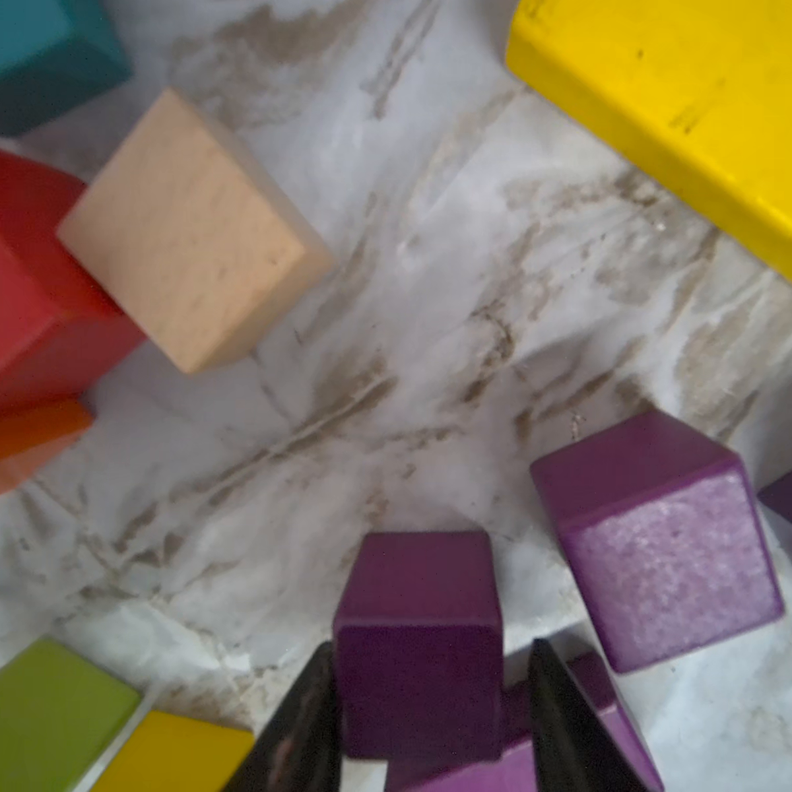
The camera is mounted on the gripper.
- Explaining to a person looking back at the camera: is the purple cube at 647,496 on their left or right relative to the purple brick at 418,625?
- Left.
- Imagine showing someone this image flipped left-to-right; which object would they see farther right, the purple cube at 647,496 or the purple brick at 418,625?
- The purple brick.
